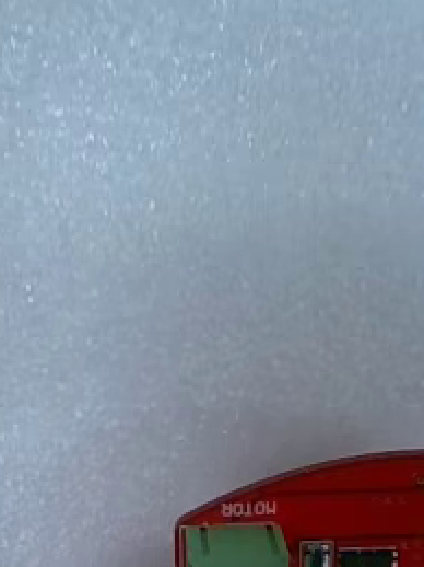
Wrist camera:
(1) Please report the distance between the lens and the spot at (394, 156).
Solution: About 0.115 metres
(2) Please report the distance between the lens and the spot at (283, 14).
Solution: About 0.109 metres
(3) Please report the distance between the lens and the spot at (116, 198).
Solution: About 0.110 metres
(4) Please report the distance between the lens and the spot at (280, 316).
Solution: About 0.117 metres
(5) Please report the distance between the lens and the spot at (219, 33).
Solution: About 0.108 metres
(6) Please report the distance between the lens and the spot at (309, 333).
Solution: About 0.118 metres
